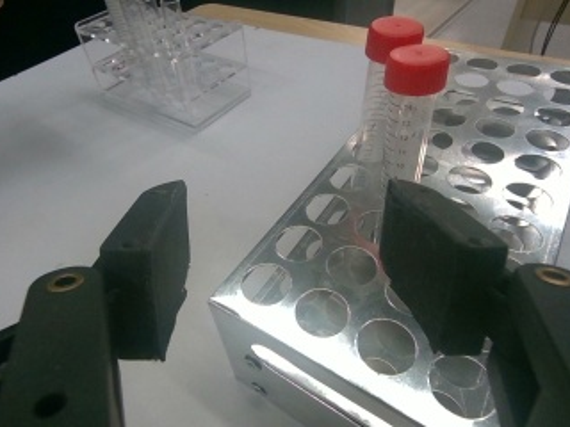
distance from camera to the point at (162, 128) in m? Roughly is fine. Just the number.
0.36
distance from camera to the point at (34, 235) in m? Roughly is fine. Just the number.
0.27
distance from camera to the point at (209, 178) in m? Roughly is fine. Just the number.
0.30
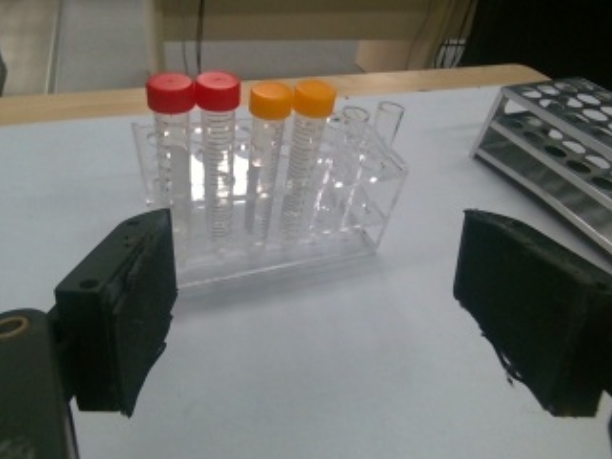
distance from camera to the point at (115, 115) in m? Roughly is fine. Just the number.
0.42
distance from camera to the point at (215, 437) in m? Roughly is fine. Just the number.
0.19
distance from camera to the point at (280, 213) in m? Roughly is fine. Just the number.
0.25
